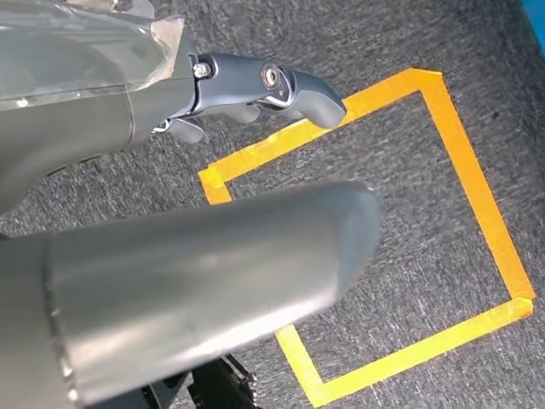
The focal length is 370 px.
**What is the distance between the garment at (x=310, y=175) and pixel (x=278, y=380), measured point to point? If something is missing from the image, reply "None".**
None

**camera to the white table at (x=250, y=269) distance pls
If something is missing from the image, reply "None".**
None

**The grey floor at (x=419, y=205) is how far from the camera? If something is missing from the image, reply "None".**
65 cm

